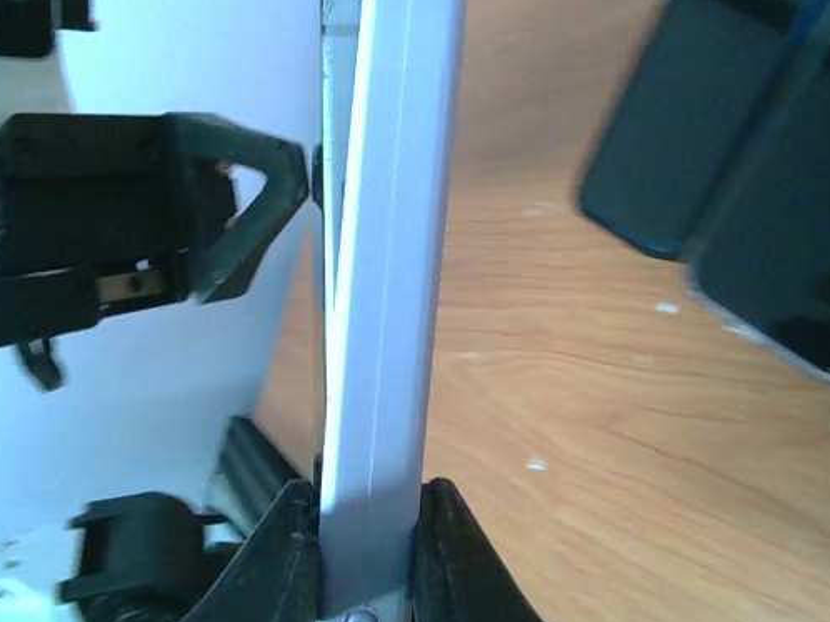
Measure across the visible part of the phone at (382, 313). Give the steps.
Physical size ≈ 1.2 cm
Endpoints: (330, 309), (434, 318)
Size in pixels = sqrt((434 - 330)^2 + (318 - 309)^2) = 104 px
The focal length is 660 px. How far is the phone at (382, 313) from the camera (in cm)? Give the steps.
Depth = focal length * physical size / size in pixels = 660 * 1.2 / 104 = 7.6 cm
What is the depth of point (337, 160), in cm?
9.8
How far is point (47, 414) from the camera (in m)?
0.675
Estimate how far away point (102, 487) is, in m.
0.703
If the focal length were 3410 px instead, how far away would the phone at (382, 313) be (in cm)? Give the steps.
Depth = focal length * physical size / size in pixels = 3410 * 1.2 / 104 = 39.3 cm
